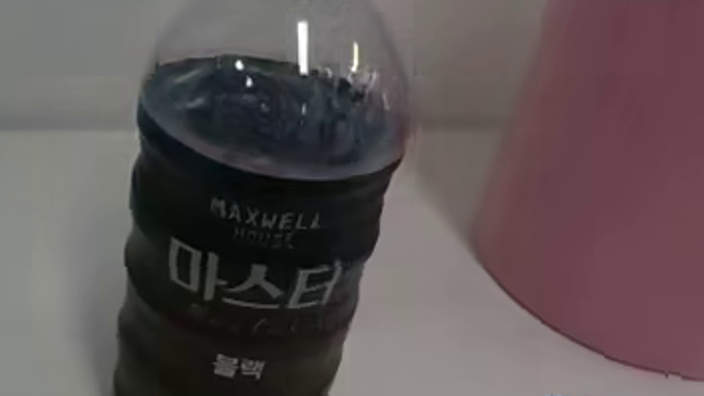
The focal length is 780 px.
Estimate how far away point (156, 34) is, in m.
0.41
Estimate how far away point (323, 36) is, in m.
0.17
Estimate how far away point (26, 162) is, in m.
0.39
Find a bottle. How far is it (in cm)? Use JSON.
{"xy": [261, 196], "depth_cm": 17.4}
